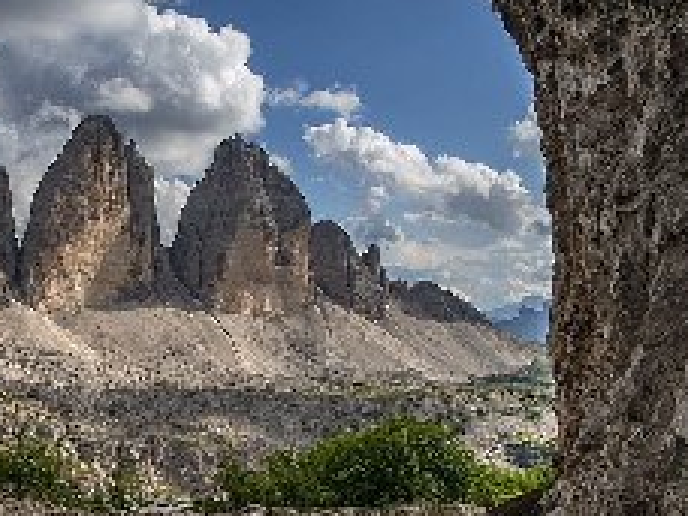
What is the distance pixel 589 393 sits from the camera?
10702mm

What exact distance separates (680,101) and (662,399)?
6.41ft

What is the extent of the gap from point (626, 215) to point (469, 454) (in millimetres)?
15591

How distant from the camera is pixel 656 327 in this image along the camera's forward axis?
898 centimetres

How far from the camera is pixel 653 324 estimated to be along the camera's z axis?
9017mm

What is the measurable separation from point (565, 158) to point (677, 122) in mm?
2107

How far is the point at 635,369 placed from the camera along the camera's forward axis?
9.26 metres

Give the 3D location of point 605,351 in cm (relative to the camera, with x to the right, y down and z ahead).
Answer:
(191, 69, 1001)

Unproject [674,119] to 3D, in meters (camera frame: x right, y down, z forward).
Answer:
(2.11, -0.90, 8.78)

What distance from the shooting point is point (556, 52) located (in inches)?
424

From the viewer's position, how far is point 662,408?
893 centimetres

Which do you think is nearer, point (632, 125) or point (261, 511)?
point (632, 125)

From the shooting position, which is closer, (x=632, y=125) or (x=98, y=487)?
(x=632, y=125)

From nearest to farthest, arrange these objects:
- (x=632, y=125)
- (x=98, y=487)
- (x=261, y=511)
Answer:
(x=632, y=125) < (x=261, y=511) < (x=98, y=487)

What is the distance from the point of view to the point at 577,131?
10.2 m

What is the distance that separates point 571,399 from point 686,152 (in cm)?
358

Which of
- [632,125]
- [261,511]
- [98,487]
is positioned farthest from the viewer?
[98,487]

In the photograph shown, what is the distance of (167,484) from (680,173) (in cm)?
6286

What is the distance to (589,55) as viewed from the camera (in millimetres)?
9944

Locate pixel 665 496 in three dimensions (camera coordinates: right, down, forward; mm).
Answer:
(2024, 1517, 8673)

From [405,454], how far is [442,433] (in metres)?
1.38

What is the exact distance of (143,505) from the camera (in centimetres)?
2245
